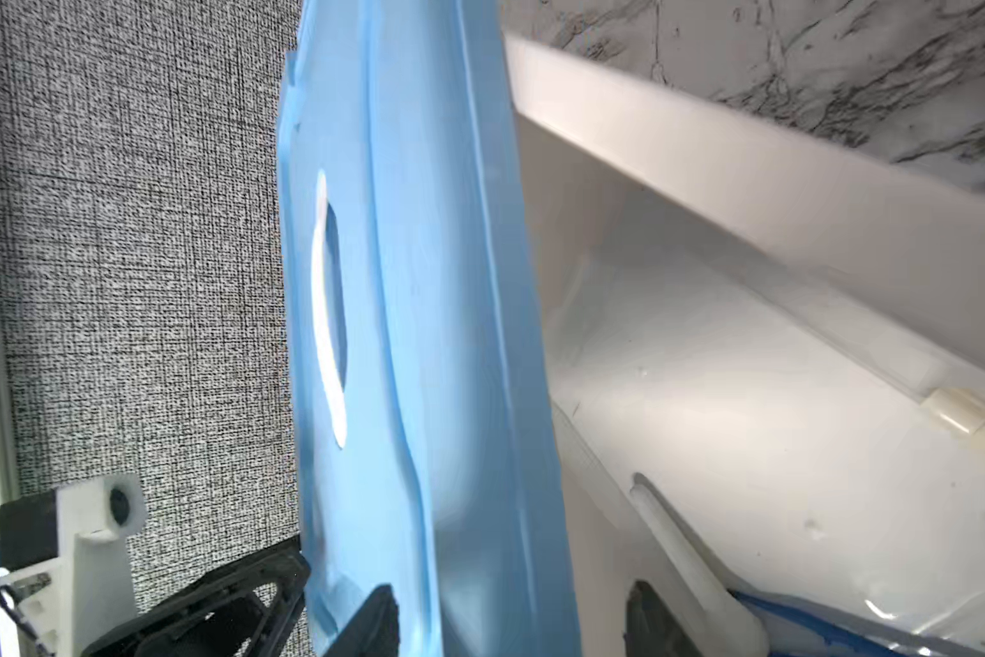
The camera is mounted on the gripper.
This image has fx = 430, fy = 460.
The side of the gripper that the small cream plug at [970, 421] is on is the right.
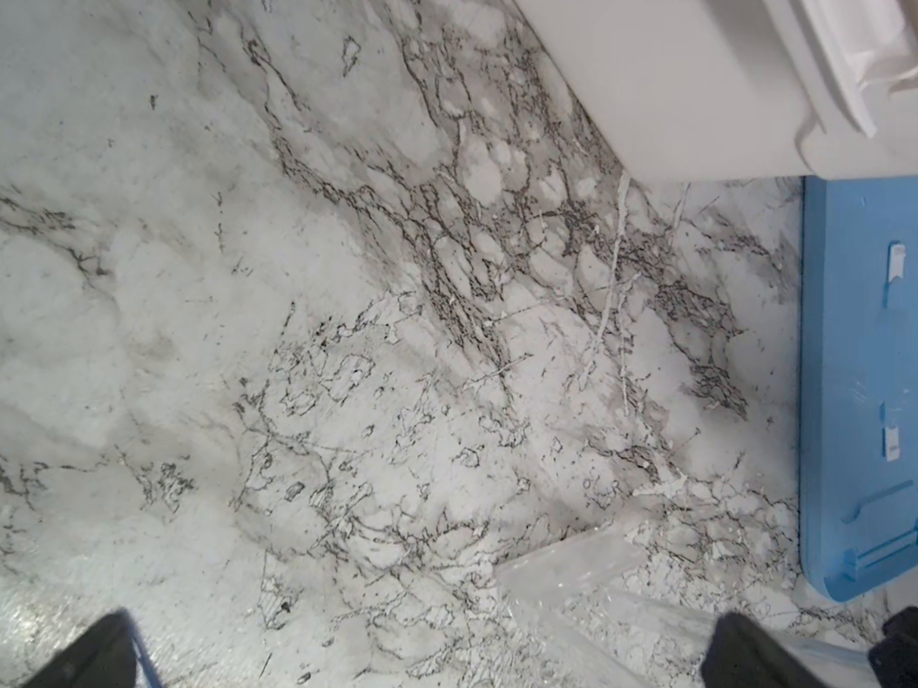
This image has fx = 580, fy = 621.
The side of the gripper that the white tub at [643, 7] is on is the right.
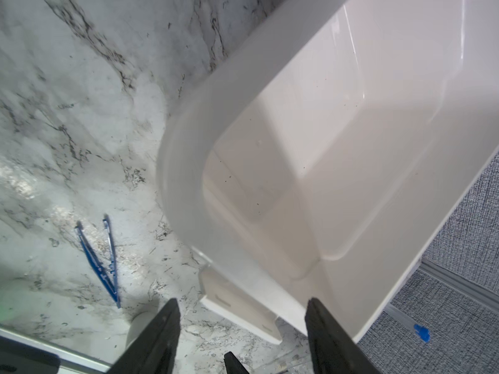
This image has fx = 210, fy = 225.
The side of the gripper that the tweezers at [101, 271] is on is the left.
